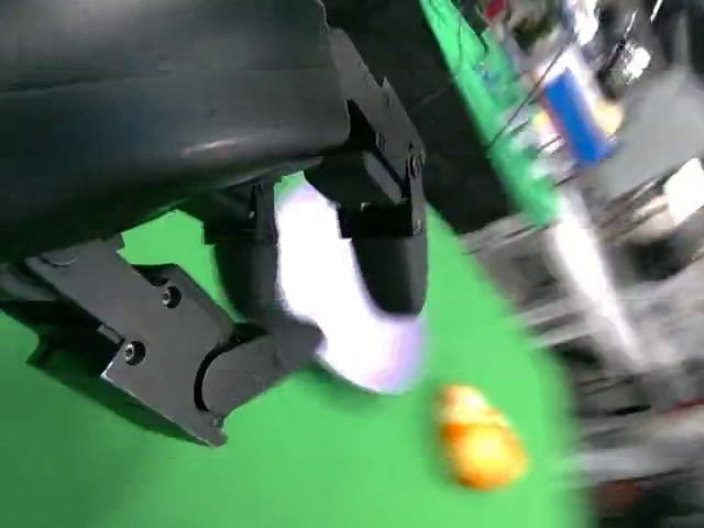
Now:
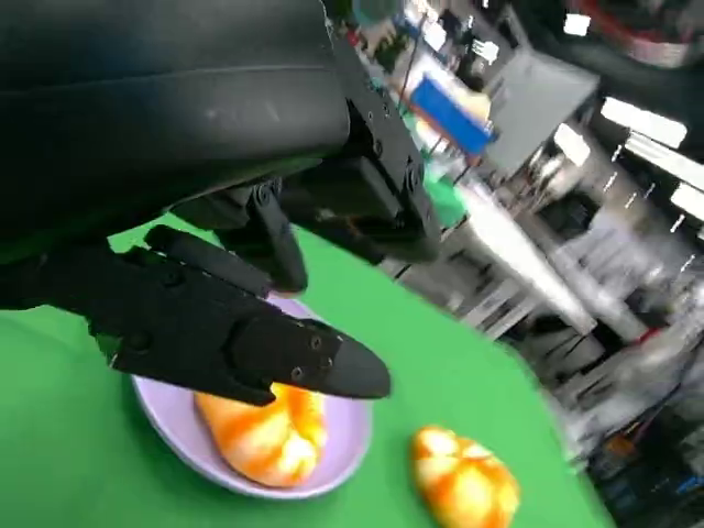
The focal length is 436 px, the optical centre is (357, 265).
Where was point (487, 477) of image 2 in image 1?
[504, 441]
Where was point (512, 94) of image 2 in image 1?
[650, 114]
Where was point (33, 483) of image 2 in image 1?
hidden
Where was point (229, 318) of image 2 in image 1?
moved
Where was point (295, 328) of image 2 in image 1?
moved
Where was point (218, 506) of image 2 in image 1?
[298, 372]
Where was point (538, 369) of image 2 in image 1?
[566, 394]
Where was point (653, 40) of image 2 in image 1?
out of view
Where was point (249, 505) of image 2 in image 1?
[318, 381]
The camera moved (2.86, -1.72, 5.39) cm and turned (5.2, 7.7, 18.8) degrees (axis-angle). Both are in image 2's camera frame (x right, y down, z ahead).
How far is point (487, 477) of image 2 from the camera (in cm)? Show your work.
In image 1: (504, 441)
Lens distortion: small
Corrected for the turn = (504, 441) rotated by (-5.2, -7.7, -18.8) degrees = (500, 431)
Parallax in y = 431 - 477 = -46 px
Pixels from centre = 431 - 265 = 166 px
Depth = (focal length × move down - pixels from centre × move ahead) / parallax = (436 × (-1.72) - 166 × 5.39) / (-46) = (-749.92 - 894.74) / (-46) = -1644.66 / (-46) = 35.8 cm
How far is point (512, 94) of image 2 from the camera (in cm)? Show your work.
In image 1: (650, 114)
Lens distortion: small
Corrected for the turn = (650, 114) rotated by (-5.2, -7.7, -18.8) degrees = (514, 97)
Parallax in y = 97 - 94 = 3 px, too small to triangulate
Estimated depth ≈ 146.7 cm
